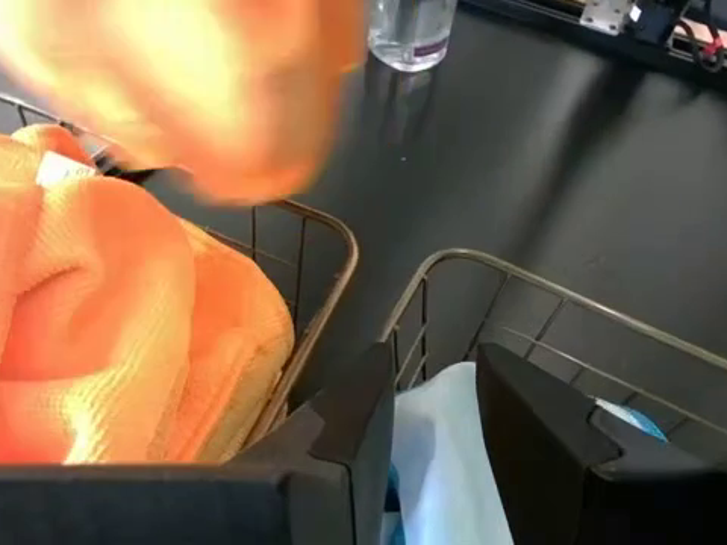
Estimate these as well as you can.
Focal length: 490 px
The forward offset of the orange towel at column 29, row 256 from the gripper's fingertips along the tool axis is 3.1 cm.
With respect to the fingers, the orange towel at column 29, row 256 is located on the left.
